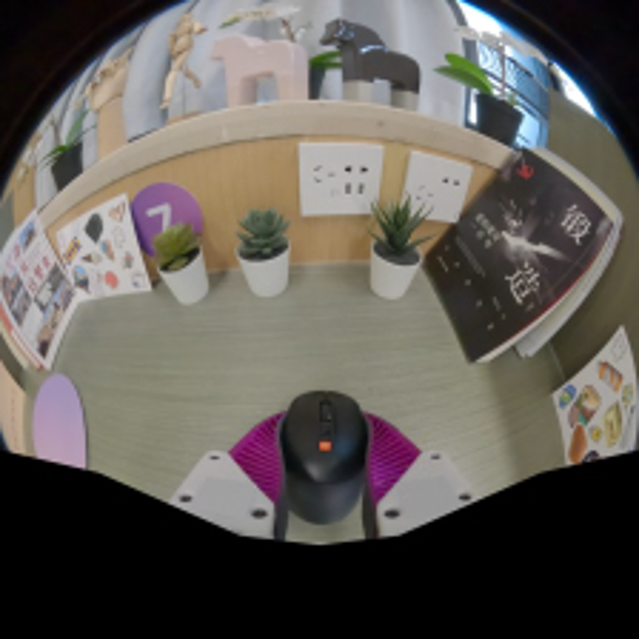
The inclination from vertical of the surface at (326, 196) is 3 degrees.
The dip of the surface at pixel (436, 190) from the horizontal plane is 88 degrees.
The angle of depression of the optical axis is 51 degrees.
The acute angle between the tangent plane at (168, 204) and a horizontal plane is 88 degrees.
